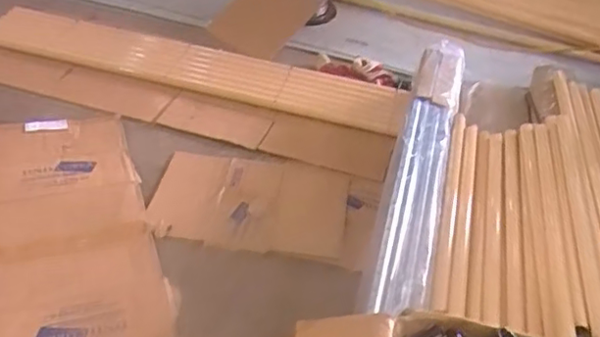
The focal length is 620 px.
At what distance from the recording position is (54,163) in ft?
4.212

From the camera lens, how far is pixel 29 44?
1637 mm

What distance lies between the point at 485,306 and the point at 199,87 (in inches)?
35.13

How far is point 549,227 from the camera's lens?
1.168 metres

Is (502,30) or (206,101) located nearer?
(206,101)

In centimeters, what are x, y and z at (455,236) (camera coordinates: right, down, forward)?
(28.9, 12.7, 115.3)

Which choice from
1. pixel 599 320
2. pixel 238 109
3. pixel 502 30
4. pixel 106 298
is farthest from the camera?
pixel 502 30

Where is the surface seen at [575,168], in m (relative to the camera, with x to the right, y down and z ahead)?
(0.570, -0.001, 1.280)

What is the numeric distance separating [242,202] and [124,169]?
28.5cm

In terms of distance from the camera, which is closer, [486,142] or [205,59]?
[486,142]

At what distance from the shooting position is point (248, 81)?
1584mm

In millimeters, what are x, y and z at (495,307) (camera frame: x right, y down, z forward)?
(328, 232, 1038)

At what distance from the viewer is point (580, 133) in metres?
1.333

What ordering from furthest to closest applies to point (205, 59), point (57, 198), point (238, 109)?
1. point (205, 59)
2. point (238, 109)
3. point (57, 198)

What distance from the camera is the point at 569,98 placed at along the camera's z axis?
145.5 centimetres

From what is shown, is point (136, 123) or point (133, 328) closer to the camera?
point (133, 328)

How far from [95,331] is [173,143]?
52.3 cm

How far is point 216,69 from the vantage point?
1635 millimetres

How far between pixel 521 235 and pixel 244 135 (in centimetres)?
66.5

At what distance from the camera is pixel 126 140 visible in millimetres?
1462

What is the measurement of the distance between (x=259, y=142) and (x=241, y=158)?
0.268 ft

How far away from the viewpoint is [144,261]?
3.792 feet
